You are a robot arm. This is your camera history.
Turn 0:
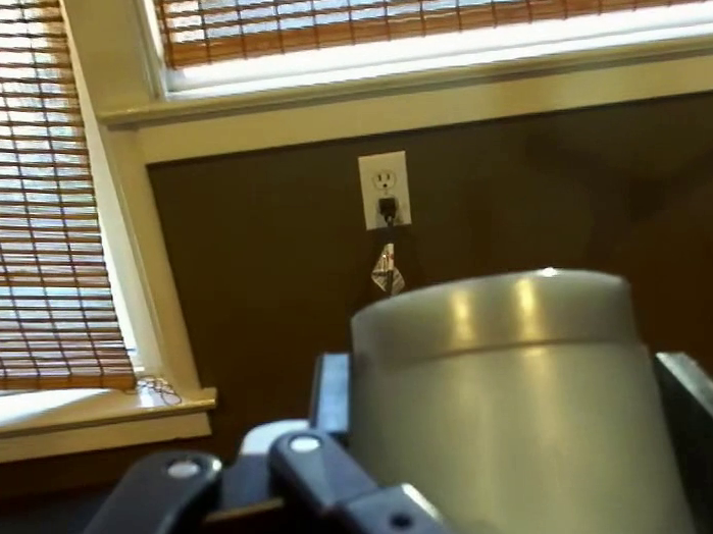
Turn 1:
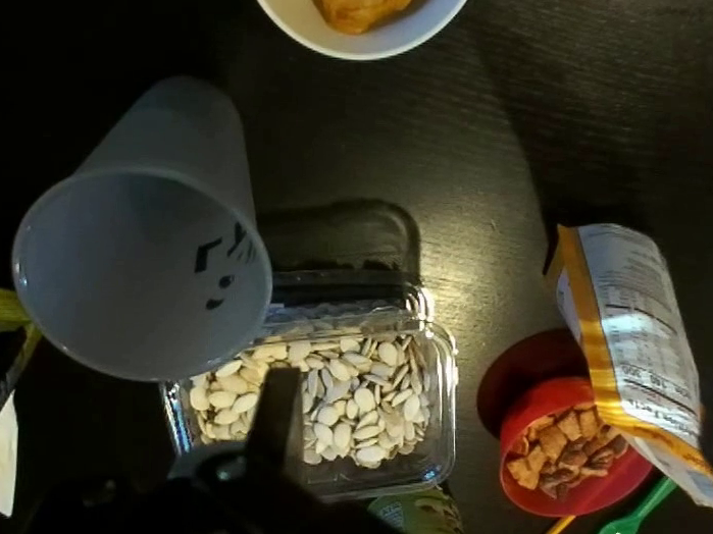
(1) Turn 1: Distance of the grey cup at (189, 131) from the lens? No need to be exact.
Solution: approximately 32 cm
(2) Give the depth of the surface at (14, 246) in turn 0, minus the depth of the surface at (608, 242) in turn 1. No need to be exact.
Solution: 81 cm
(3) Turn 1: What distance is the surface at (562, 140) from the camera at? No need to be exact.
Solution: approximately 47 cm
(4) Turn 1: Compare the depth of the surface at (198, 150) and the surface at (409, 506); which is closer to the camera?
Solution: the surface at (198, 150)
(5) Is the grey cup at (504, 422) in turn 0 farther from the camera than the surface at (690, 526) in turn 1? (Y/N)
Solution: N
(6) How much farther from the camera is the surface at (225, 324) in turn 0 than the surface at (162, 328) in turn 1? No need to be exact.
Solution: 92 cm
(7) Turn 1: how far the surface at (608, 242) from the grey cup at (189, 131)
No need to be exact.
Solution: approximately 26 cm
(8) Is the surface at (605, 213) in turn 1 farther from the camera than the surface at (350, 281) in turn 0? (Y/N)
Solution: N
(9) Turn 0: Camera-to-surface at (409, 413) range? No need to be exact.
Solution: approximately 14 cm
